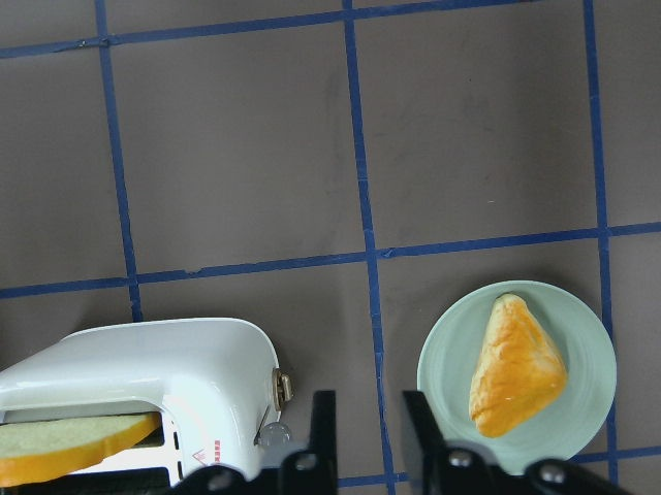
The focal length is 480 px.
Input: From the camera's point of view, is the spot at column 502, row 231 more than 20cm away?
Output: Yep.
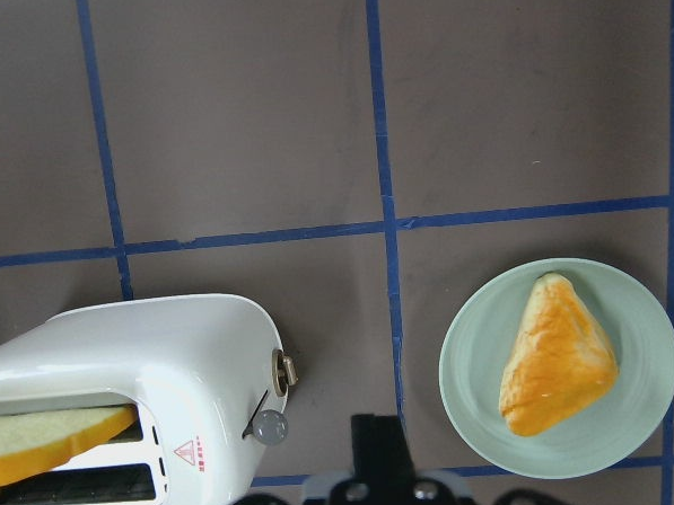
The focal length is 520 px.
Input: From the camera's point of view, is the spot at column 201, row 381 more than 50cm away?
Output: Nope.
